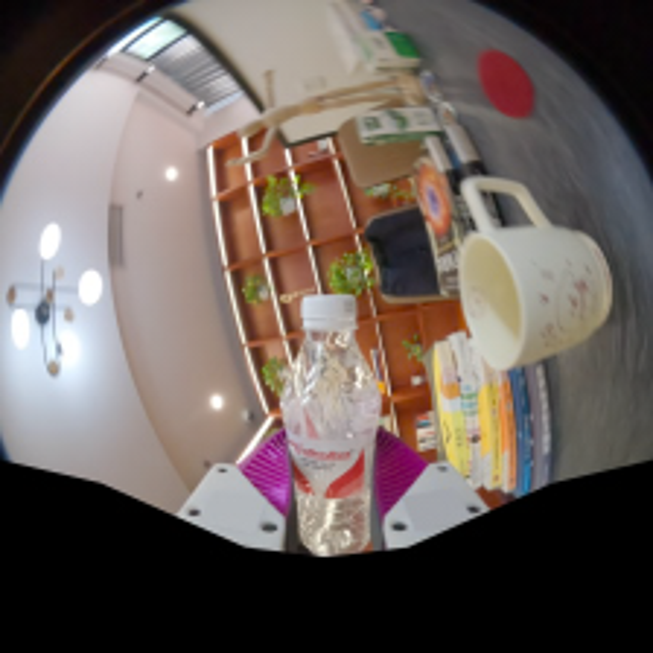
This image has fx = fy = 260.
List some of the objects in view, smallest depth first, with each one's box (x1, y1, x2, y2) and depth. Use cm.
- book: [507, 367, 533, 496]; 22.2 cm
- book: [498, 370, 516, 493]; 22.9 cm
- book: [469, 338, 501, 490]; 25.1 cm
- book: [446, 332, 484, 490]; 27.6 cm
- book: [431, 341, 469, 478]; 29.1 cm
- book: [356, 105, 440, 146]; 29.4 cm
- book: [414, 411, 440, 452]; 196.8 cm
- green potted plant: [364, 184, 414, 204]; 199.4 cm
- green potted plant: [262, 175, 315, 219]; 213.8 cm
- green potted plant: [329, 251, 376, 297]; 213.8 cm
- green potted plant: [242, 274, 271, 303]; 233.5 cm
- wooden shelf: [210, 134, 466, 449]; 238.3 cm
- green potted plant: [402, 332, 423, 361]; 239.1 cm
- green potted plant: [262, 356, 286, 396]; 244.8 cm

